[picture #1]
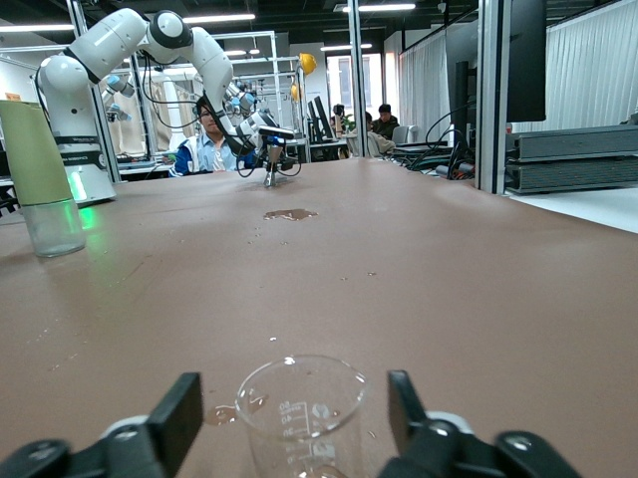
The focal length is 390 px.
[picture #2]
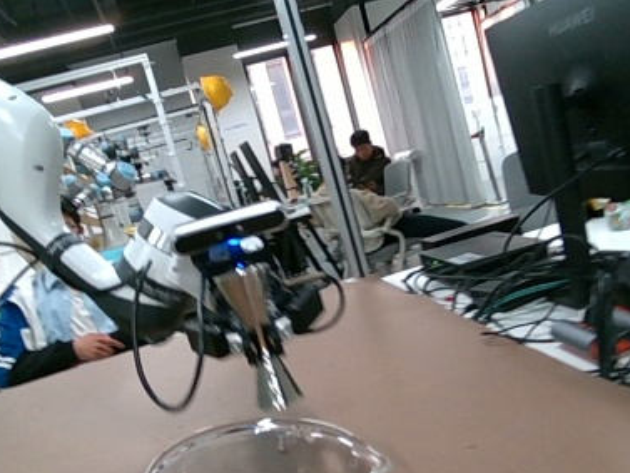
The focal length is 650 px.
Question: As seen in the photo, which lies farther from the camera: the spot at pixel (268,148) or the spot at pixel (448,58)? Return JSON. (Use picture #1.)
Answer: {"value": "spot at pixel (448,58)"}

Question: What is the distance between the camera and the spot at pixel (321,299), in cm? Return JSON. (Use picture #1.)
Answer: {"value_cm": 37}

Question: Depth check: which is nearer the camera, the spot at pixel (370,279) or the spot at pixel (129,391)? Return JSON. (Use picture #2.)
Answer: {"value": "spot at pixel (129,391)"}

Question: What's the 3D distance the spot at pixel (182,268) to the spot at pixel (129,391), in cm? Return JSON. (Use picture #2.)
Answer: {"value_cm": 56}

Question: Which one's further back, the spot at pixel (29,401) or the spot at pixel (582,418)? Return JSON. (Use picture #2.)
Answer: {"value": "spot at pixel (29,401)"}

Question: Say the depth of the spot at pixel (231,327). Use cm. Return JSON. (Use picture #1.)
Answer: {"value_cm": 33}

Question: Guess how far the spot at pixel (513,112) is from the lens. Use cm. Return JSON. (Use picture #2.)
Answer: {"value_cm": 117}

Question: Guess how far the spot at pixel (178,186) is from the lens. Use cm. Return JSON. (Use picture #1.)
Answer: {"value_cm": 138}

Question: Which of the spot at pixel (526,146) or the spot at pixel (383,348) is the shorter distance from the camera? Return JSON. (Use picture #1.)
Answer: {"value": "spot at pixel (383,348)"}

